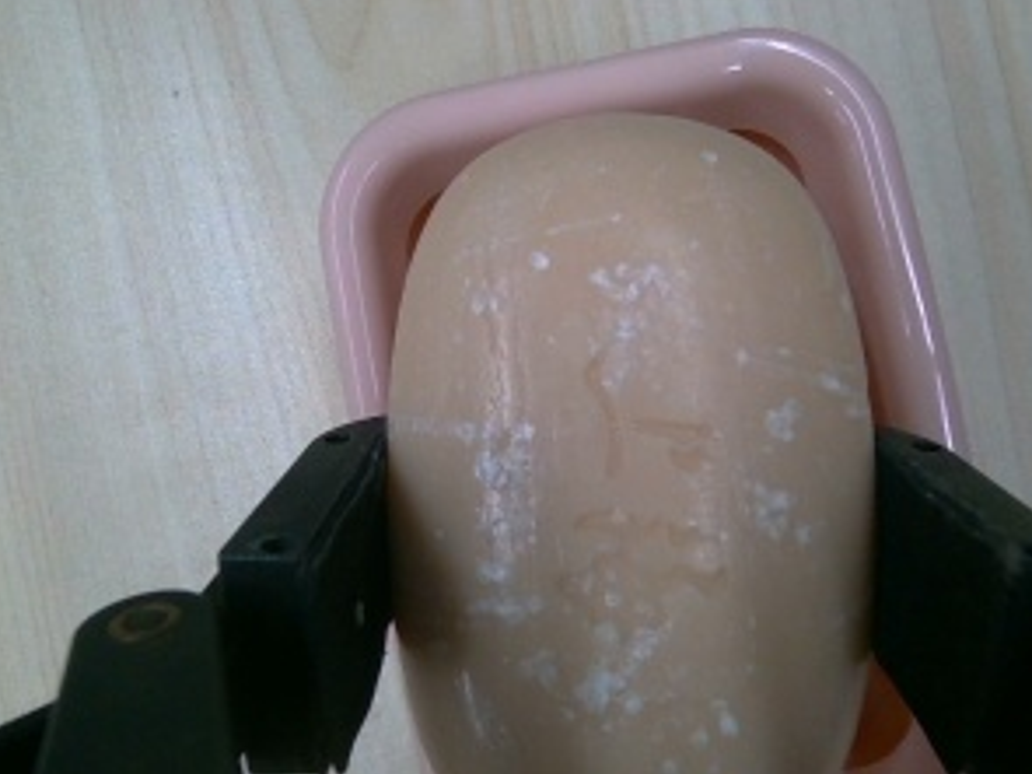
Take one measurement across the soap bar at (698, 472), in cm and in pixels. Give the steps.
Actual size ≈ 4.9 cm
Opposite edges: (390, 472), (869, 472)
Size in pixels = 869 - 390 = 479 px
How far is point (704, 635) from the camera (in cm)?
6.8
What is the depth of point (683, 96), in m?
0.11
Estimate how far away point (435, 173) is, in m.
0.11
